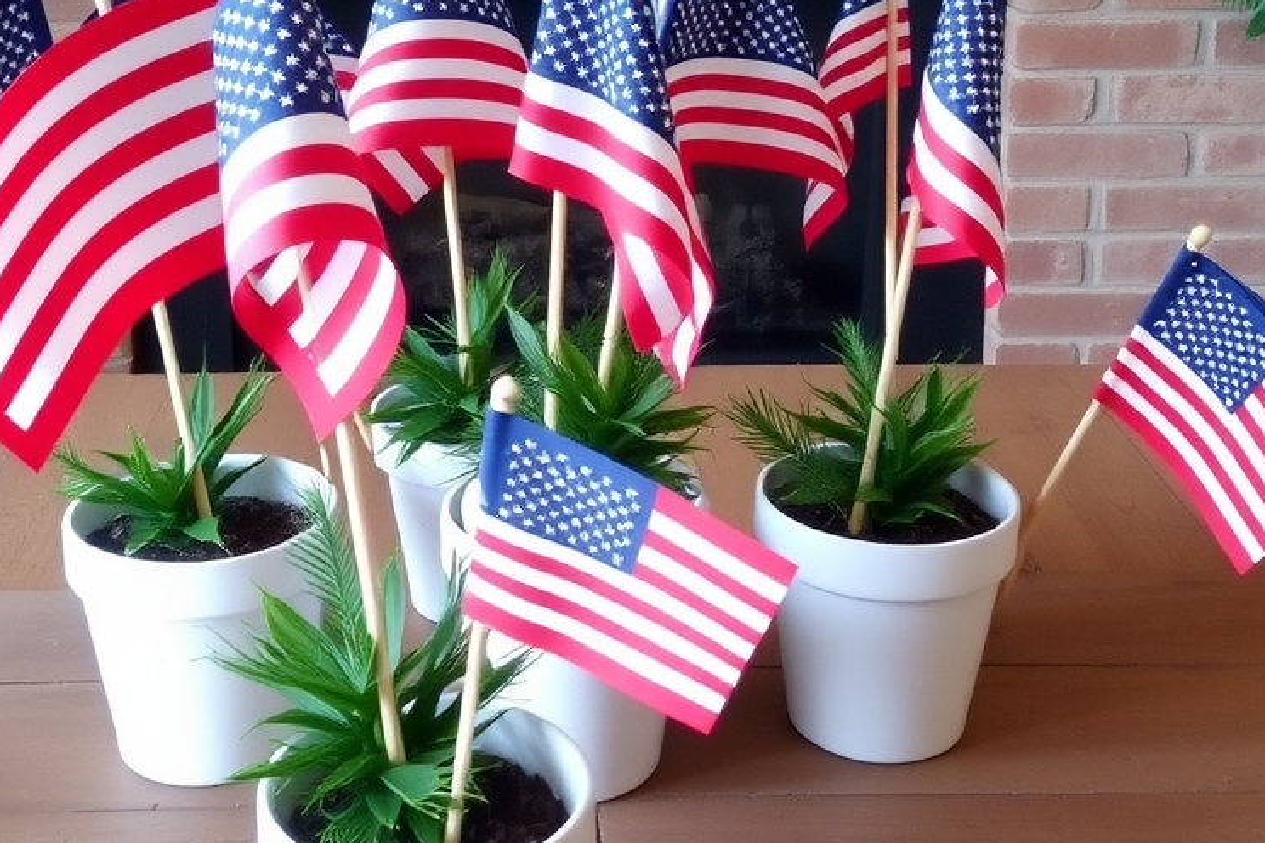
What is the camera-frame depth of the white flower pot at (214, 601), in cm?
83.7
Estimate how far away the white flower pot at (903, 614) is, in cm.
85.9
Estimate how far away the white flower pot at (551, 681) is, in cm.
83.3
